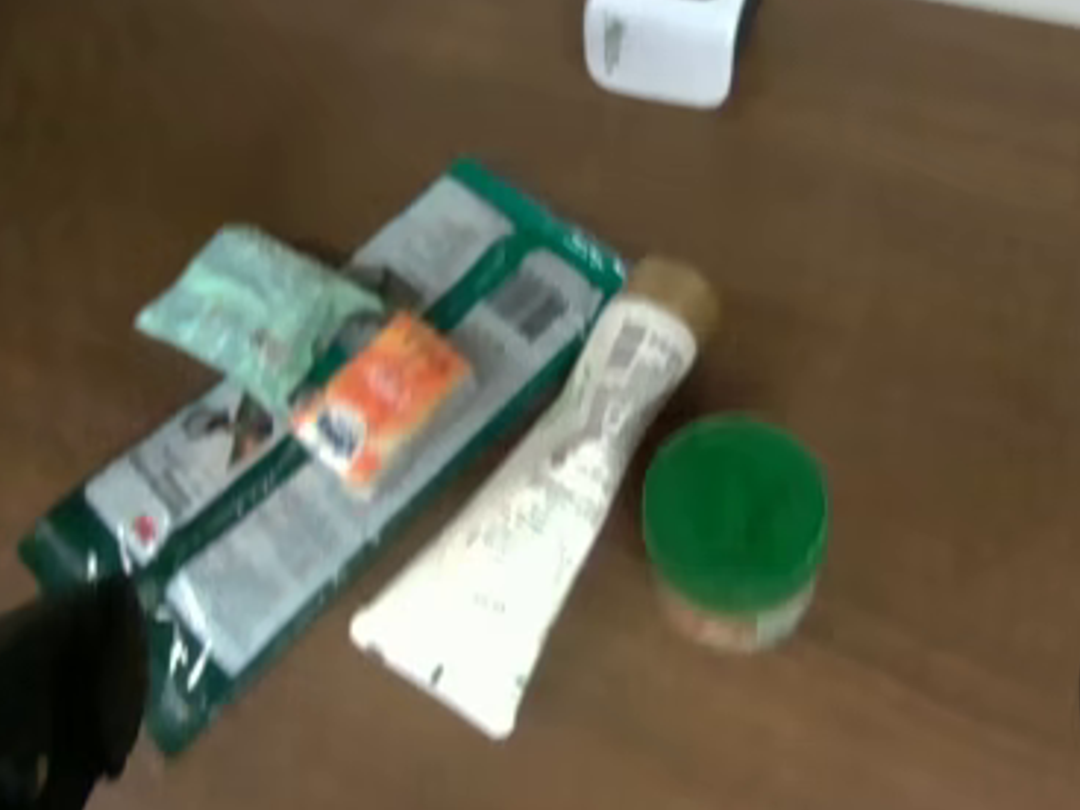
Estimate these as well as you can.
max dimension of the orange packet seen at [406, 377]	0.076m
